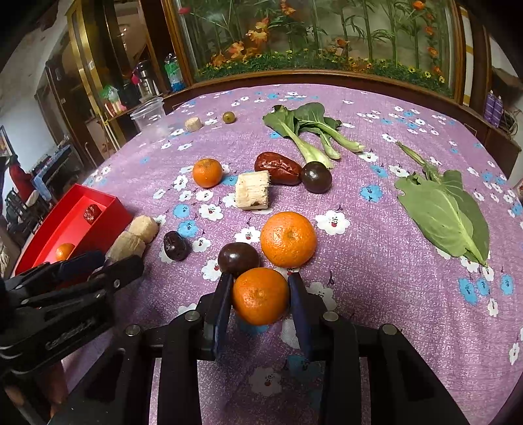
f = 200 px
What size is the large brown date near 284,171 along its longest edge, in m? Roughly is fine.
Probably 0.05 metres.

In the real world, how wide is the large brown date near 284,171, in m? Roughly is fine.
Somewhere near 0.03 metres.

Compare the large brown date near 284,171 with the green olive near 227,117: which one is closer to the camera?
the large brown date

